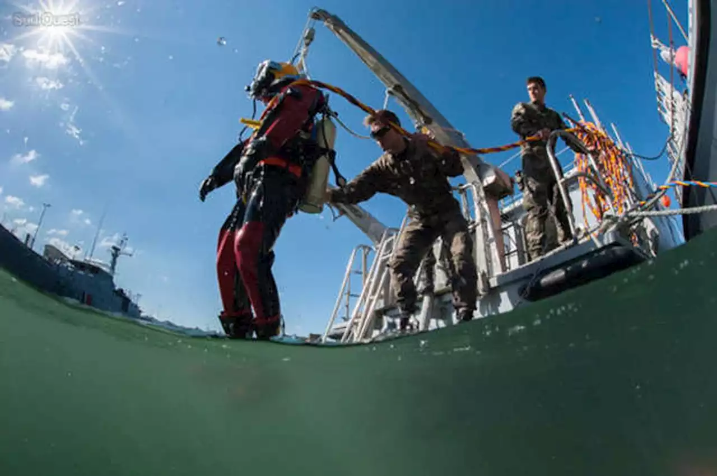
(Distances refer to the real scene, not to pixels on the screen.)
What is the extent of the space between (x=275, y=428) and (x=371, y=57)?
624cm

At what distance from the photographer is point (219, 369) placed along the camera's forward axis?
354 centimetres

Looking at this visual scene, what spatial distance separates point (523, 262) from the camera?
16.5ft

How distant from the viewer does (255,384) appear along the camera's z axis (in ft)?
12.3

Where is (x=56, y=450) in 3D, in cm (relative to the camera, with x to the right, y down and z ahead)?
(-329, 232, 436)

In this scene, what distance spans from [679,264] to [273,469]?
383 centimetres

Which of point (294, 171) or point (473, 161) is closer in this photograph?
point (294, 171)

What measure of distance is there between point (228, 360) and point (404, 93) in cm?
538

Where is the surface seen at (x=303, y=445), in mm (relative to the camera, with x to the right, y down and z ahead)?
(-517, 1943, 3746)

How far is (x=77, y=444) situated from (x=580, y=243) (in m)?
5.29

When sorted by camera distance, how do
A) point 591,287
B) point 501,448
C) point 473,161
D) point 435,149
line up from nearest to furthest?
point 591,287, point 501,448, point 435,149, point 473,161

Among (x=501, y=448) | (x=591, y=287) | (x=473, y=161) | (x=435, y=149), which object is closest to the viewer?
(x=591, y=287)

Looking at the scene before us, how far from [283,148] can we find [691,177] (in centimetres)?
388

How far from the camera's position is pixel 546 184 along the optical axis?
4629 mm

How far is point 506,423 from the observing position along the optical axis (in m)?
2.99

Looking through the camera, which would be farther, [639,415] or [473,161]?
[473,161]

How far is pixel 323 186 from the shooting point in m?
3.41

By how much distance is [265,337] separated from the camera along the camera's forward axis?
9.76 ft

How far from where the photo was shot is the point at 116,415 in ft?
12.9

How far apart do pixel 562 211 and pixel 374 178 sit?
237 cm

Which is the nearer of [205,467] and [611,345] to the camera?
[611,345]

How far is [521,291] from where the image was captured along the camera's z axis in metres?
3.38

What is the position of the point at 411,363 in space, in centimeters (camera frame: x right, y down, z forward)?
(42, 98, 314)
